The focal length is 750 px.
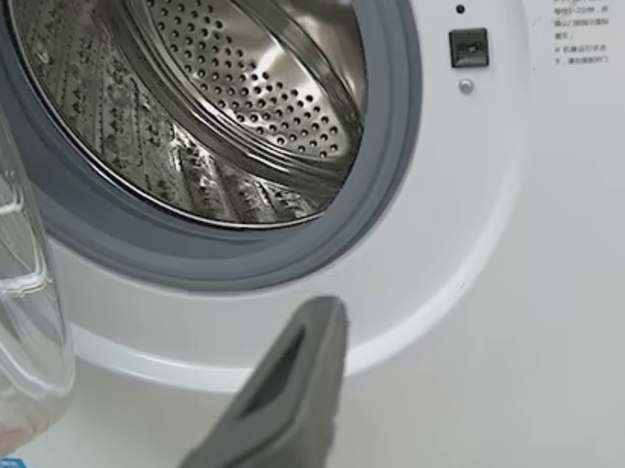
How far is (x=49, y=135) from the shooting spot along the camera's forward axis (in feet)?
2.081

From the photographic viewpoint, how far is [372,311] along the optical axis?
54.7 centimetres

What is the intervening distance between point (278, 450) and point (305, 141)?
838 millimetres

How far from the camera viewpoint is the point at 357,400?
1.863ft

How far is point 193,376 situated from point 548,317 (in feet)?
0.946

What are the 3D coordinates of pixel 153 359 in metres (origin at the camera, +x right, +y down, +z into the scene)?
(-0.123, 0.101, 0.632)

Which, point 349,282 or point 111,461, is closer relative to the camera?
point 349,282

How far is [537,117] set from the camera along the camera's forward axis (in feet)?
1.384

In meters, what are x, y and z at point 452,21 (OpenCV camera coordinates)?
(0.080, -0.122, 0.433)

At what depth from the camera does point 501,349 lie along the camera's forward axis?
50.8cm

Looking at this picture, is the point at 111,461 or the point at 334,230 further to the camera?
the point at 111,461

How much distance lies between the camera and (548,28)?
0.397 m

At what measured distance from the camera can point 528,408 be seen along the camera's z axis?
526 millimetres

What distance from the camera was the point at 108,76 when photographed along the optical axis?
86.6 cm

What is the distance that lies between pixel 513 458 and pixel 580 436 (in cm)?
5.7

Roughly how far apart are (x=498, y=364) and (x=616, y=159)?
17.4cm

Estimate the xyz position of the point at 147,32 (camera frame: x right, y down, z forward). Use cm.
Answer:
(-18.0, -22.6, 91.8)

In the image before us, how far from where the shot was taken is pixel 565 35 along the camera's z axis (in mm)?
395

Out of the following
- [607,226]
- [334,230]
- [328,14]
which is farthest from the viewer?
[328,14]

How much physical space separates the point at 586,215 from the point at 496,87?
9.5 centimetres

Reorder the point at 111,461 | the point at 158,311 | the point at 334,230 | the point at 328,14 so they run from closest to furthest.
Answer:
the point at 334,230 < the point at 158,311 < the point at 111,461 < the point at 328,14

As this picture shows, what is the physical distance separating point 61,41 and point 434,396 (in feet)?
1.721
